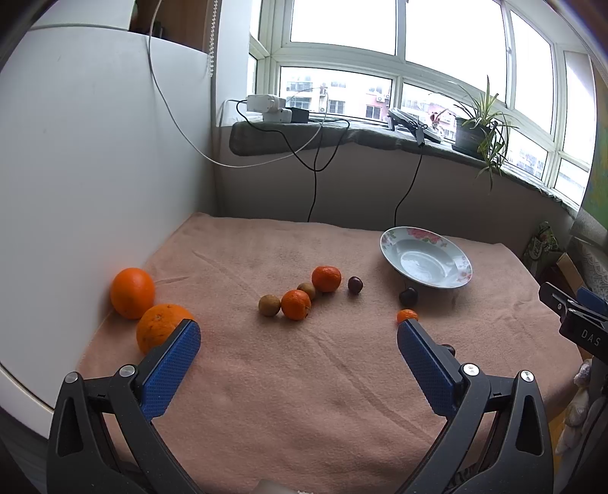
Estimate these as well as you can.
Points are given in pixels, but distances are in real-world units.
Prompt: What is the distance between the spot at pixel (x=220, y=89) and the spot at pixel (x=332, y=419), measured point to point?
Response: 0.698 m

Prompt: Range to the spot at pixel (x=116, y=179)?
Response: 0.234 m

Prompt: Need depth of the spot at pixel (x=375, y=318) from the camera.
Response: 0.284 m

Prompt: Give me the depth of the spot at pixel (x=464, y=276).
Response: 0.317 m

